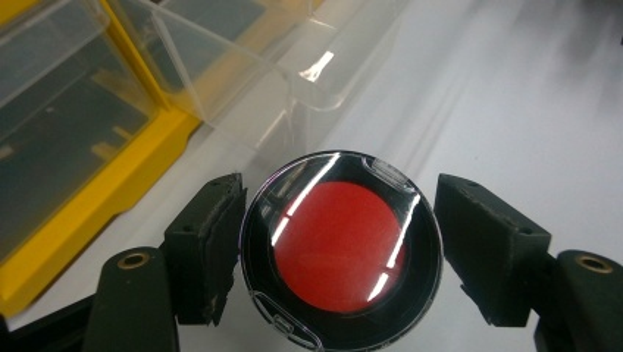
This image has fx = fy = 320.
Prompt: Work out how far the spot at pixel x=169, y=254 is from the camera's viewpoint. Use inches. Return JSON.
Response: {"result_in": 2.6}

Prompt: What's nearer the camera in this picture, the spot at pixel x=153, y=185 or the spot at pixel x=594, y=72? Return JSON.
Response: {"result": "spot at pixel x=153, y=185"}

Prompt: Can you measure the spot at pixel x=595, y=141 to the spot at pixel x=169, y=254? Use inches. Return JSON.
Response: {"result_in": 10.7}

Prompt: Is it the spot at pixel x=382, y=147 or the spot at pixel x=334, y=100 that's closer to the camera? Return JSON.
Response: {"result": "spot at pixel x=334, y=100"}

